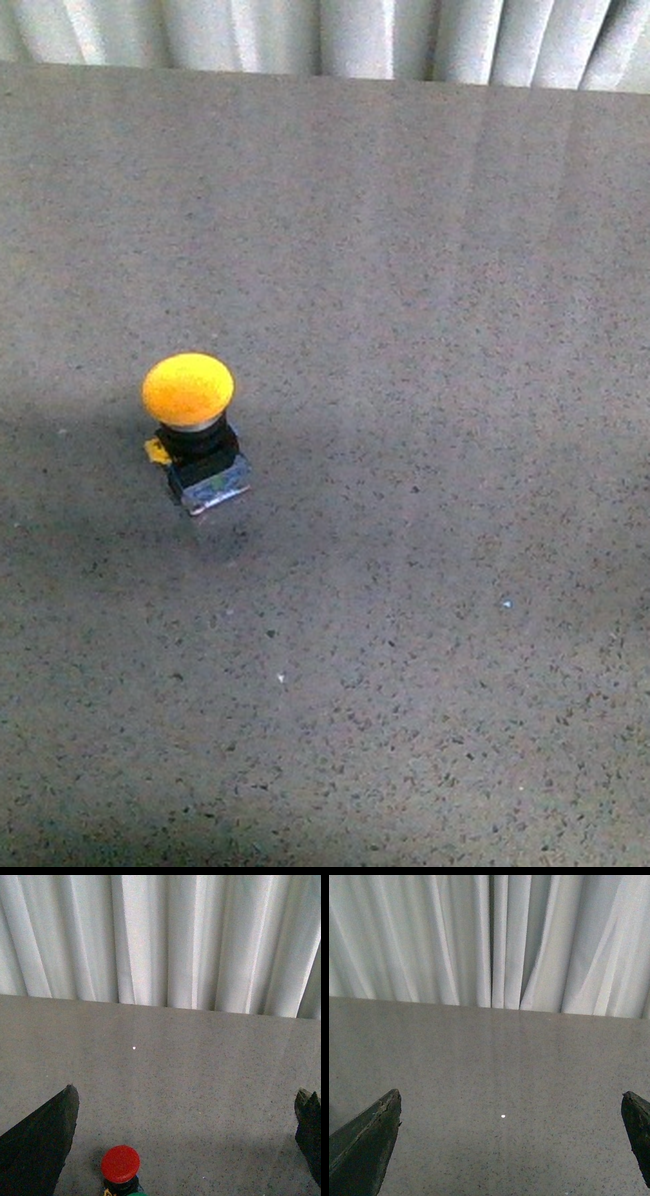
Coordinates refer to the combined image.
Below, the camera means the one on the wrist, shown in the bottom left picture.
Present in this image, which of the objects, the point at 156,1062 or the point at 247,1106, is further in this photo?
the point at 156,1062

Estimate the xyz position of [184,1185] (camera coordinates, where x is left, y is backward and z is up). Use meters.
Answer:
(-0.028, -0.303, -0.173)

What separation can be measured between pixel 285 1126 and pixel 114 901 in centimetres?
53.8

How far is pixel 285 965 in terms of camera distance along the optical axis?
0.614 metres

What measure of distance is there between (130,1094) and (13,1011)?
45.8 cm

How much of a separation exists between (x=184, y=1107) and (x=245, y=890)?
444 millimetres

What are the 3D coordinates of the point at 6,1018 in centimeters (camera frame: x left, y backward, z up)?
(38.6, -66.4, 4.3)

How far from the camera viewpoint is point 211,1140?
0.359 metres

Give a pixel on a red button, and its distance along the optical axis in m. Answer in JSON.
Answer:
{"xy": [120, 1168], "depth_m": 0.236}

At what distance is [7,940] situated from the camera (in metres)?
0.670

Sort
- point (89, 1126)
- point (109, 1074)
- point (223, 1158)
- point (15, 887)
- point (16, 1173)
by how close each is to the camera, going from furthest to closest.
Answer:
point (15, 887), point (109, 1074), point (89, 1126), point (223, 1158), point (16, 1173)

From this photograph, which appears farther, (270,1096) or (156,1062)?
(156,1062)

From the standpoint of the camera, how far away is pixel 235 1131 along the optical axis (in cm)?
37.2

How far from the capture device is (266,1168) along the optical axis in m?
0.324

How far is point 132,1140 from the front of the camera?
0.356m

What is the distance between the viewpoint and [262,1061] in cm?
51.9

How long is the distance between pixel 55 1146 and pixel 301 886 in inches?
24.90

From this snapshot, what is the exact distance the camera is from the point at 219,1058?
0.526 meters
